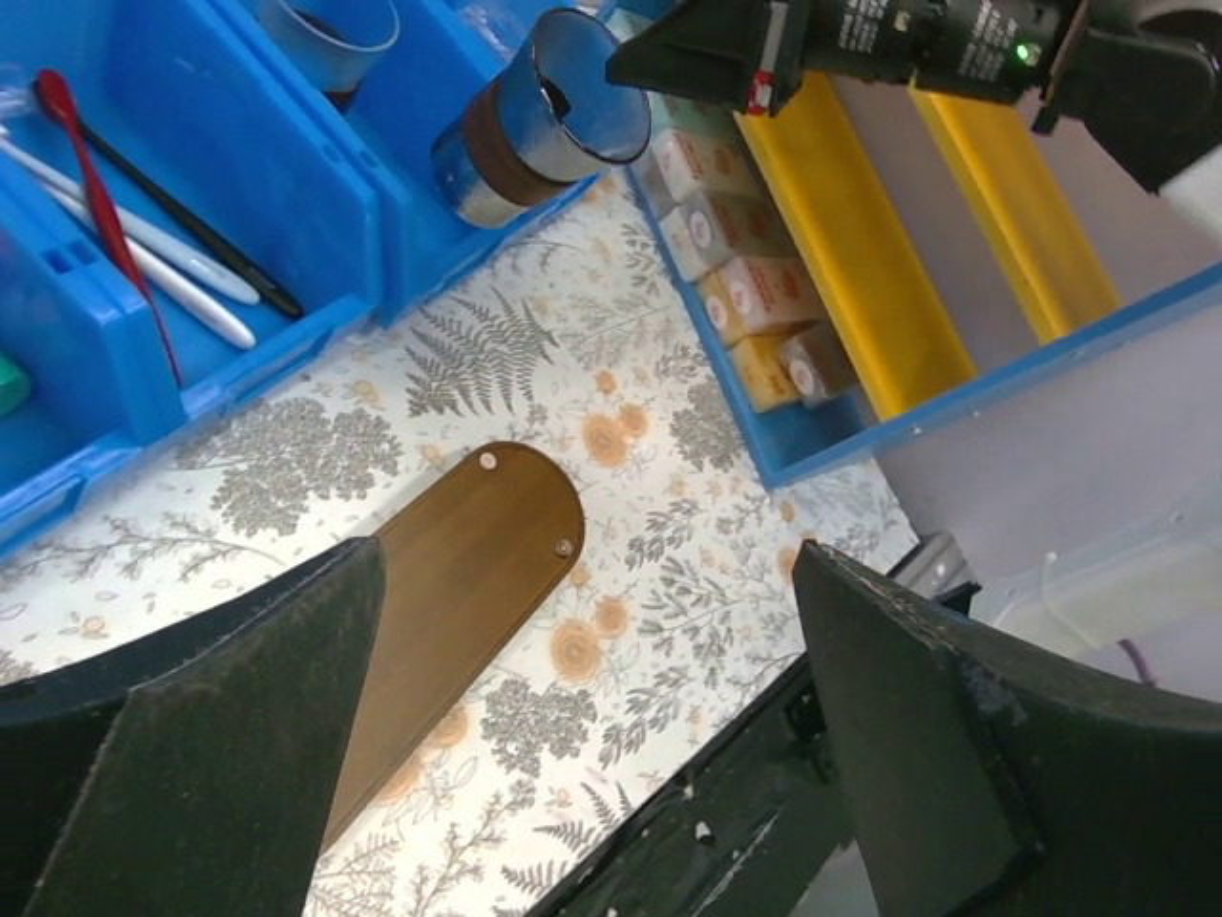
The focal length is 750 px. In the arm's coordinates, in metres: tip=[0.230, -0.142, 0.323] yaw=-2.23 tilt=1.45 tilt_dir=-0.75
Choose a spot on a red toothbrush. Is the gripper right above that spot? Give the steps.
Red toothbrush: pixel (52, 94)
Where the gripper would land: (219, 758)
Offset right in the picture ≈ -0.173 m
Offset up in the picture ≈ 0.311 m
Picture right, in the arm's axes = (cos(yaw), sin(yaw)) = (cos(-2.23), sin(-2.23)) = (-0.612, -0.790)
Picture up, in the arm's axes = (-sin(yaw), cos(yaw)) = (0.790, -0.612)
Move = offset right * picture right + offset up * picture up = -0.173 * (-0.612, -0.790) + 0.311 * (0.790, -0.612) = (0.352, -0.054) m
New position = tip + move = (0.230, -0.142) + (0.352, -0.054) = (0.582, -0.196) m
Distance to move = sqrt(0.352^2 + (-0.054)^2) = 0.356 m
Lined up (within 0.02 m)? 0.356 >= 0.02, so no
